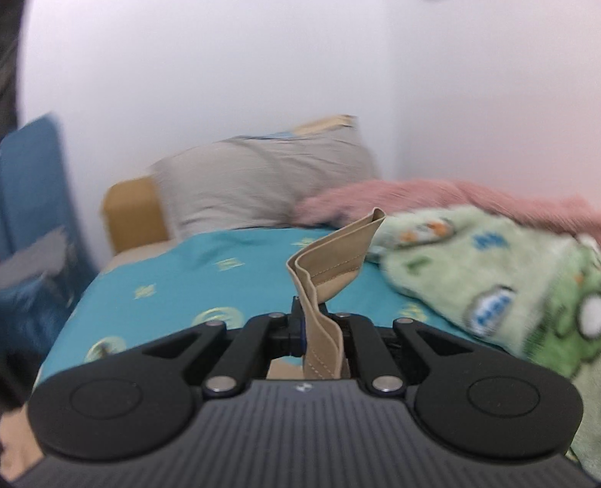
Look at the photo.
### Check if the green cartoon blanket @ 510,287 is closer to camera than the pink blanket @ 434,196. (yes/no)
yes

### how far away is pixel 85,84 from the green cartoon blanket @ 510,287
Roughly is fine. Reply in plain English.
It's about 1304 mm.

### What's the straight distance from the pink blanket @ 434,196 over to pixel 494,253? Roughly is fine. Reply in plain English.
About 190 mm apart.

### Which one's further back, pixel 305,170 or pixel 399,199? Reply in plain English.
Pixel 305,170 is further.

